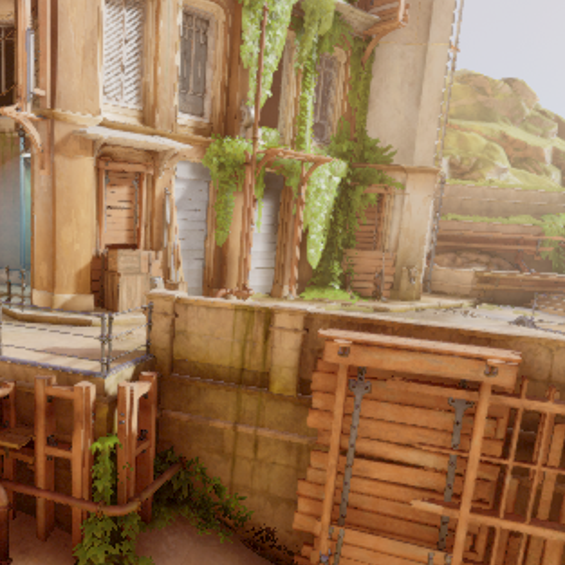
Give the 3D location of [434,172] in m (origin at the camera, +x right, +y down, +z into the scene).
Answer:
(4.93, -3.56, 20.96)

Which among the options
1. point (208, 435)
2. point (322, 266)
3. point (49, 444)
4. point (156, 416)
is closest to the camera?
point (49, 444)

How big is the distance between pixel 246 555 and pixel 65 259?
312 inches

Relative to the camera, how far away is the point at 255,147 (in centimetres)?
1695

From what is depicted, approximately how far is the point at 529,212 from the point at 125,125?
20224 millimetres

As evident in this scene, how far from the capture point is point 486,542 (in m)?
9.07

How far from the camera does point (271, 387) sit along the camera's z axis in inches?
387

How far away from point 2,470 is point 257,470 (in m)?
4.41

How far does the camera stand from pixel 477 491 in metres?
9.01

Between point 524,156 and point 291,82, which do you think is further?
point 524,156

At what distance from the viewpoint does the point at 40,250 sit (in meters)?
13.3

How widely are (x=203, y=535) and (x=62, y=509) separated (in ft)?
8.29

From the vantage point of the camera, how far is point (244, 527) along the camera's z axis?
9893 millimetres

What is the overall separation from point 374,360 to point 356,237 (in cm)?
1275

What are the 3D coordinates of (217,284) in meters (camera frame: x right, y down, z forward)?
(-2.03, 0.12, 17.26)

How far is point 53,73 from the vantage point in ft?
42.6

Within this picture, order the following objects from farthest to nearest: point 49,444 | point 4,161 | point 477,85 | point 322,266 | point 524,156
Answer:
point 477,85
point 524,156
point 322,266
point 4,161
point 49,444

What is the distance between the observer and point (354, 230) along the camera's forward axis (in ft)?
69.6

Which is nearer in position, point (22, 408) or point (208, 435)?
point (22, 408)

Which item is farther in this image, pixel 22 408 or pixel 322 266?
pixel 322 266

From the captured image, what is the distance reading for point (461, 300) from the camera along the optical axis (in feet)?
73.5

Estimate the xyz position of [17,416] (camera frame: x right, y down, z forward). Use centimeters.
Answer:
(-444, 223, 894)

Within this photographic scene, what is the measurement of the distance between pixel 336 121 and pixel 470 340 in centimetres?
1290
